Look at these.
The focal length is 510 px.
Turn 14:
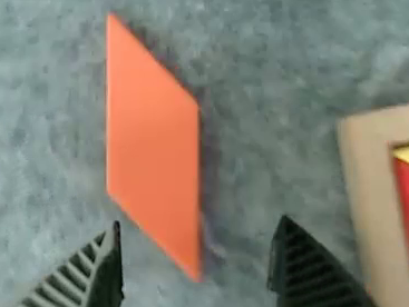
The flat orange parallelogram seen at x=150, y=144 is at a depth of 0.147 meters.
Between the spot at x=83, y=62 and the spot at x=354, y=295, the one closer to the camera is the spot at x=354, y=295.
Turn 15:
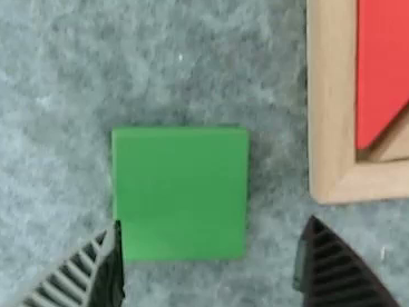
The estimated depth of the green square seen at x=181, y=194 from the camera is 0.132 meters.
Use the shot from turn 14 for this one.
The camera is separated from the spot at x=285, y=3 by 0.156 meters.
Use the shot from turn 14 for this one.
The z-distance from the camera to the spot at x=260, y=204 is 0.153 meters.
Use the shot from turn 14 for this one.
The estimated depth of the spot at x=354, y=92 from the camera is 0.152 meters.
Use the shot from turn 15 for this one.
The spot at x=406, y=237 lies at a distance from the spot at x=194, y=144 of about 0.070 meters.
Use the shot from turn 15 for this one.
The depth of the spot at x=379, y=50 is 0.131 meters.
